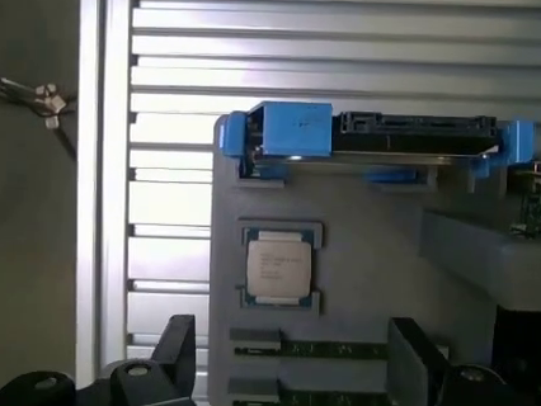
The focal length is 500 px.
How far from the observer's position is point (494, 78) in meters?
0.350

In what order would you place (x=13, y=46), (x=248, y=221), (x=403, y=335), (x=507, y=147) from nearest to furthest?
(x=403, y=335) < (x=507, y=147) < (x=248, y=221) < (x=13, y=46)

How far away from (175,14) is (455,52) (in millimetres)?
196

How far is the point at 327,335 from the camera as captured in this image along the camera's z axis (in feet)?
1.161

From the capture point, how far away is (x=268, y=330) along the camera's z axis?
0.350 m

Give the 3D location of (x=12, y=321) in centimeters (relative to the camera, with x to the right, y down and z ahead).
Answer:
(-62.5, 28.7, 118.4)

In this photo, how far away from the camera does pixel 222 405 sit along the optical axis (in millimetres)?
337

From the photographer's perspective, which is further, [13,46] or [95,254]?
[13,46]

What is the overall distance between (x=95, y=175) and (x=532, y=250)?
0.272 metres

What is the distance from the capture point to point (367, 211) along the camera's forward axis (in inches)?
13.63

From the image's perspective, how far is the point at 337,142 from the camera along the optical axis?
19.5 centimetres

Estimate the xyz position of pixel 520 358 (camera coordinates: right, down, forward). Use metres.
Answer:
(0.150, 0.093, 0.307)

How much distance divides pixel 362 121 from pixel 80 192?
0.229 m

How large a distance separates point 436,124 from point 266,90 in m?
0.173

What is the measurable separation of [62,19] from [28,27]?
3.28 inches

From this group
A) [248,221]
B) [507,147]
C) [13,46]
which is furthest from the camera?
[13,46]

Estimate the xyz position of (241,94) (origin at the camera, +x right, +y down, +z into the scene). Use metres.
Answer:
(-0.020, -0.076, 0.347)

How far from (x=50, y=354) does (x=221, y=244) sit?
1036 mm

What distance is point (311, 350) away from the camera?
0.344 m

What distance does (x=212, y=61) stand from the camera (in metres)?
0.345

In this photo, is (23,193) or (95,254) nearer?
(95,254)

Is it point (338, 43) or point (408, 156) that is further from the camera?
point (338, 43)

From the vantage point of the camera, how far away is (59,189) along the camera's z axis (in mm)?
1154
